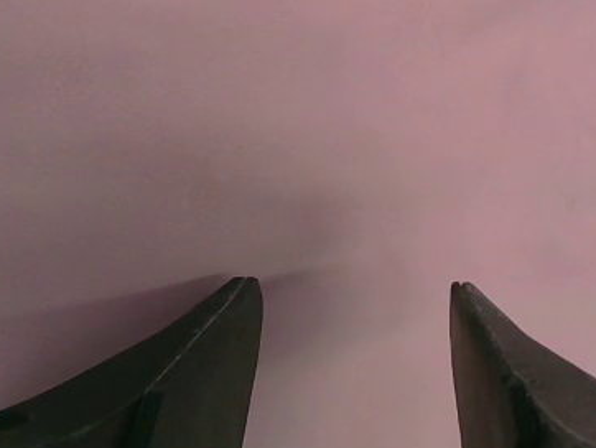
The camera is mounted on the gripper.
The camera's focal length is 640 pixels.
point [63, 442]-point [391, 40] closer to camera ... Point [63, 442].
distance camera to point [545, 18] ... 199 millimetres.
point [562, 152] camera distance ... 215 millimetres.
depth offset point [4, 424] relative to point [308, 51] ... -82 millimetres.
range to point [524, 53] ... 197 millimetres.
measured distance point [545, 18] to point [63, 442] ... 190 millimetres.
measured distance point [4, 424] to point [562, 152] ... 192 millimetres.
